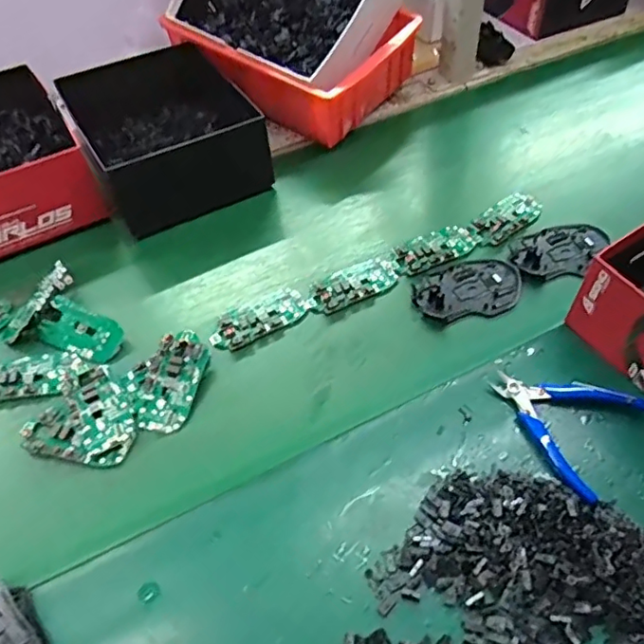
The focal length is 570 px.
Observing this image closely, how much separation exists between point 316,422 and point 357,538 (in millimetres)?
108

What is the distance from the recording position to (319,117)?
0.698 meters

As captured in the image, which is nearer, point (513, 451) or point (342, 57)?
point (513, 451)

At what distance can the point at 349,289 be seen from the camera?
58.4 cm

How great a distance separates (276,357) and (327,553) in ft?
0.642

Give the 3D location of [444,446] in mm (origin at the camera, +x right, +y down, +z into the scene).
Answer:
(103, 104, 465)

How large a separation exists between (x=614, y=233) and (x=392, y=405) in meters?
0.672

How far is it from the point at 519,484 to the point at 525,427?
57 mm

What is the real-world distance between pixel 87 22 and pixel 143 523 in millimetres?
1163

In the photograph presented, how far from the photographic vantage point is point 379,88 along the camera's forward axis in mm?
760

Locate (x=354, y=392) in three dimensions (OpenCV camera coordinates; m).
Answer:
(0.029, 0.064, 0.506)

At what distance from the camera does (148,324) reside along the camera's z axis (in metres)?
0.573

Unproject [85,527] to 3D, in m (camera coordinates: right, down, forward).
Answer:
(-0.184, 0.161, 0.440)

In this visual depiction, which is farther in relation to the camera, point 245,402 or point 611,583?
point 245,402

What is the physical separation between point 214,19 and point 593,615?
79.6 centimetres

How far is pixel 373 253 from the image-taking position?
2.024ft

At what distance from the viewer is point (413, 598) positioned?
0.391 m

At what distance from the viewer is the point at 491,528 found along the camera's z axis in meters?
0.408

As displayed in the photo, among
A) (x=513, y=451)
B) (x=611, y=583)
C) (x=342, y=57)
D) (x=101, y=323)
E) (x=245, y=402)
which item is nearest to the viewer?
(x=611, y=583)

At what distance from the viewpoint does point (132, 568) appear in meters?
0.417

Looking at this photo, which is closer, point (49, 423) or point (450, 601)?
point (450, 601)

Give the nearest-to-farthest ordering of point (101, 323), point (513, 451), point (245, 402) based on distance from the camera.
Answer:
1. point (513, 451)
2. point (245, 402)
3. point (101, 323)

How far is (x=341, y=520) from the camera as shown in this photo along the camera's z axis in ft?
1.417
